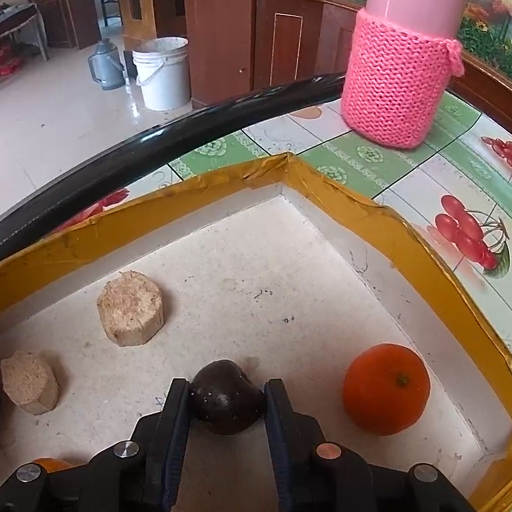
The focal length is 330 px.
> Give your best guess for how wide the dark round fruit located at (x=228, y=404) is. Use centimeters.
2.7cm
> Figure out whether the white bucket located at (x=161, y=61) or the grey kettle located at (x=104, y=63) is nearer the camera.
the white bucket
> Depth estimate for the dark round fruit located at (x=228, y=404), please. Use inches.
4.3in
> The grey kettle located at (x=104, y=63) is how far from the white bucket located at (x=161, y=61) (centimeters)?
63.9cm
